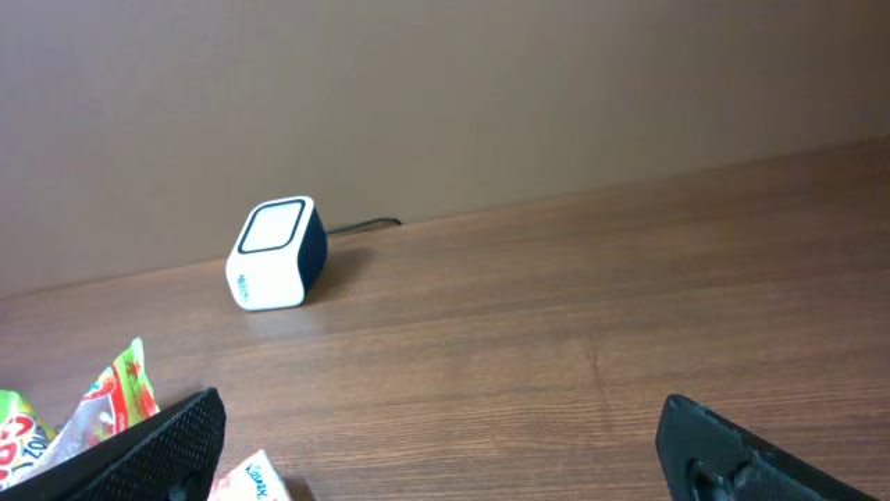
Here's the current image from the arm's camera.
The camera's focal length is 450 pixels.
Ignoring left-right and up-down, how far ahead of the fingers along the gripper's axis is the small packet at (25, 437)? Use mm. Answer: 165 mm
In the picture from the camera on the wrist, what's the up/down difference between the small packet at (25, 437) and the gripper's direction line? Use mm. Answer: Down by 189 mm
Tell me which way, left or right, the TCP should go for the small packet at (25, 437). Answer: Left
